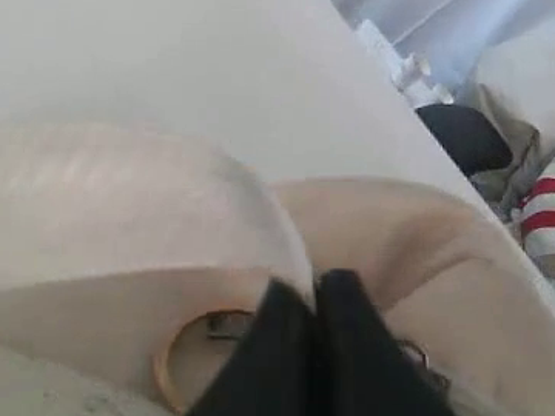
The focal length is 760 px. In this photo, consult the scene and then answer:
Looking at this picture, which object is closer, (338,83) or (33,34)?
(33,34)

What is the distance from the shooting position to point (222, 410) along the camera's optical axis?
0.082m

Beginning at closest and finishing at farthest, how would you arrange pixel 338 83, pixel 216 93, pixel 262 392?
pixel 262 392 < pixel 216 93 < pixel 338 83

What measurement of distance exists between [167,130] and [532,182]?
79.6 cm

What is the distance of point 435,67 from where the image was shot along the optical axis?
1.988 meters

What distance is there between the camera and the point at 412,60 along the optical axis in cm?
199.0

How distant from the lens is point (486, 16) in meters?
1.854

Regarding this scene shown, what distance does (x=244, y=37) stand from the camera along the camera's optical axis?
51.4cm

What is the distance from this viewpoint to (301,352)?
0.094m

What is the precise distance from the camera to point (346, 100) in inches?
22.50

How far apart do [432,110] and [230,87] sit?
612mm

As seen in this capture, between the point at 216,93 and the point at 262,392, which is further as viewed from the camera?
the point at 216,93

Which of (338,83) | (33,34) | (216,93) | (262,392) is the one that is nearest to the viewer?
(262,392)

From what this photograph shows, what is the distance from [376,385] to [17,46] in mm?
327

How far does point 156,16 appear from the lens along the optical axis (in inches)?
17.96

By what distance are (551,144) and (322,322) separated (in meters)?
1.051

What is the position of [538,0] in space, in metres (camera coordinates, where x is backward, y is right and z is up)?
(-1.752, 0.622, 0.492)

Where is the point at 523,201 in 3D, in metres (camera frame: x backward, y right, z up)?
(-1.066, 0.346, 0.010)

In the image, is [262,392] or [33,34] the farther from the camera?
[33,34]

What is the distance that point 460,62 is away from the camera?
6.368 ft

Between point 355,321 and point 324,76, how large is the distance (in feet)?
1.584

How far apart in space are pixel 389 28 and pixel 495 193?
3.296ft

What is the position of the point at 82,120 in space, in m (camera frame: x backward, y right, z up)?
(-0.372, -0.095, 0.043)
